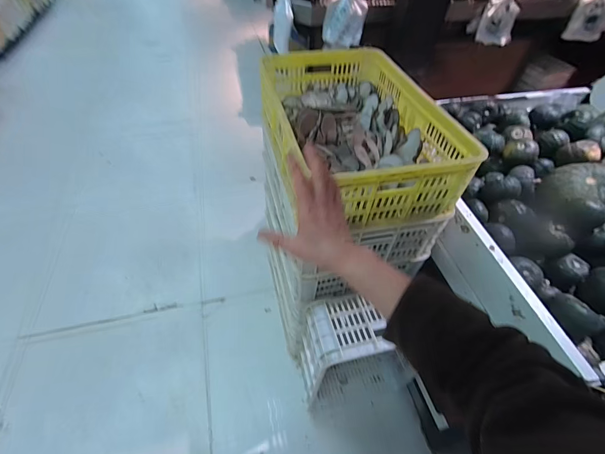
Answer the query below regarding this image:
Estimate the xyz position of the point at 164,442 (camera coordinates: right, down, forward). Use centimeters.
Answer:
(-55.0, 85.1, 127.5)

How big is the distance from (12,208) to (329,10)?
2.536m

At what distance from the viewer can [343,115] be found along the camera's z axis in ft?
3.153

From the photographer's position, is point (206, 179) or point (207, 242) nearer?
point (207, 242)

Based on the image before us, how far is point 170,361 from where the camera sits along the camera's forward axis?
57.83 inches

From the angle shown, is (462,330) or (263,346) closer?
(462,330)

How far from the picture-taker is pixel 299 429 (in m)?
1.316

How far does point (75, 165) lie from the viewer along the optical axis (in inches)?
92.43

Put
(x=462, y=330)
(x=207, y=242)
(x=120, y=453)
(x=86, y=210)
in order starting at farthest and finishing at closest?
(x=86, y=210) > (x=207, y=242) > (x=120, y=453) > (x=462, y=330)

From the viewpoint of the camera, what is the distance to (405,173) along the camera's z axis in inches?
25.97

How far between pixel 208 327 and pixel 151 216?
2.964 feet

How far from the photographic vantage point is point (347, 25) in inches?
92.46

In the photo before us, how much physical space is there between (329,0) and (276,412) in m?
2.566

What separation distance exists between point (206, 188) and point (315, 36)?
141.6 cm

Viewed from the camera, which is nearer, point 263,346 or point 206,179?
point 263,346

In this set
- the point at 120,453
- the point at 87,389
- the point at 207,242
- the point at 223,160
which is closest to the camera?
the point at 120,453

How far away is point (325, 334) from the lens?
2.972 ft

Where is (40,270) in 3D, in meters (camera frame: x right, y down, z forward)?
(-1.452, 0.241, 1.736)

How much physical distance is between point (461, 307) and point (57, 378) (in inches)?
68.33

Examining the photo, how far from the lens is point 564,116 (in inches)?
43.07

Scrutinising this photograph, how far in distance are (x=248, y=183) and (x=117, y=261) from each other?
3.110 ft

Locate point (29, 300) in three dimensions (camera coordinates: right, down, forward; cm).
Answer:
(-140.0, 37.6, 160.6)

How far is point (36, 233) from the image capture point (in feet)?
6.301
